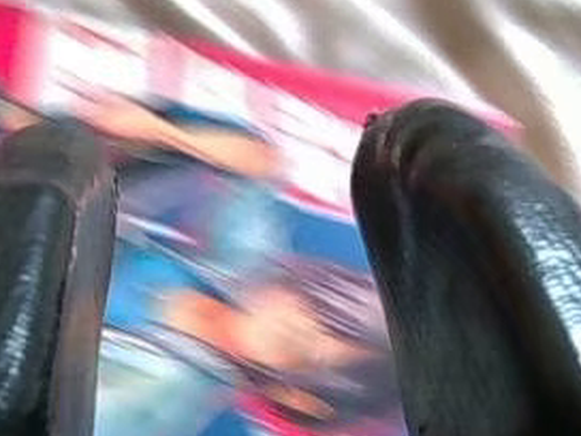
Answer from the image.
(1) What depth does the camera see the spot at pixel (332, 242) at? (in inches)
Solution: 9.7 in
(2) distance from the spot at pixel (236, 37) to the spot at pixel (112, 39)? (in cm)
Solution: 4.3 cm
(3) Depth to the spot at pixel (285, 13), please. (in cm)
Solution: 31.2 cm
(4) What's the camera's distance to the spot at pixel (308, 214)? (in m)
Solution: 0.251 m
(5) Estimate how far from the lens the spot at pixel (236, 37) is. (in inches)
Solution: 12.0 in
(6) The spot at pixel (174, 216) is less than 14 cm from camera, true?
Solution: No
